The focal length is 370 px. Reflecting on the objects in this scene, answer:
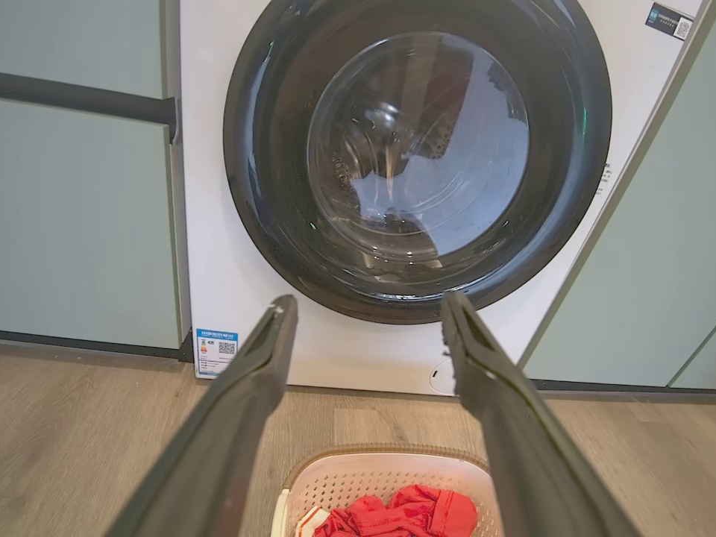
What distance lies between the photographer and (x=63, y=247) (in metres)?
0.534

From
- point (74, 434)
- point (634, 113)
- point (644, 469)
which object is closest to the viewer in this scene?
point (634, 113)

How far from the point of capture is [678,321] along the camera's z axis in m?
0.709

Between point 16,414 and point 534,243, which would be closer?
point 534,243

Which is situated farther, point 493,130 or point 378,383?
point 378,383

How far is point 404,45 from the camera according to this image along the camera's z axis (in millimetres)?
409

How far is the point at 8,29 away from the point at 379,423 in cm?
76.1

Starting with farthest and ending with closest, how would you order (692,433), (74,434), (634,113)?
(692,433), (74,434), (634,113)

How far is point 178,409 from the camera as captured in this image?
0.657 meters

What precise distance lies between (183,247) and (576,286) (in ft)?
2.140

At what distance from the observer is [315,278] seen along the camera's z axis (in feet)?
1.765

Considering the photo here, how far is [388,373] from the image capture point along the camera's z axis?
0.695 metres

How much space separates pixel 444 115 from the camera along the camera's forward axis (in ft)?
1.522

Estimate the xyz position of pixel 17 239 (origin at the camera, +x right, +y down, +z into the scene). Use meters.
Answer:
(-0.481, -0.042, 0.523)

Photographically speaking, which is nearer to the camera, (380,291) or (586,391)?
(380,291)

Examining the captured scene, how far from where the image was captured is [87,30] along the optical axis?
388 mm

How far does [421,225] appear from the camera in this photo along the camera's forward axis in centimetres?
54.5

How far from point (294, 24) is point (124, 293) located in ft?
1.538

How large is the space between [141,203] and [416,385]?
0.563m

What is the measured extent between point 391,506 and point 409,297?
0.290 meters

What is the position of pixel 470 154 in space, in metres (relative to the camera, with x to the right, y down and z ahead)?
(0.154, -0.157, 0.490)

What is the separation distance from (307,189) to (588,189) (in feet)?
1.243

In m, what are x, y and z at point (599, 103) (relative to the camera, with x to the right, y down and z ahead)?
(0.295, -0.202, 0.419)
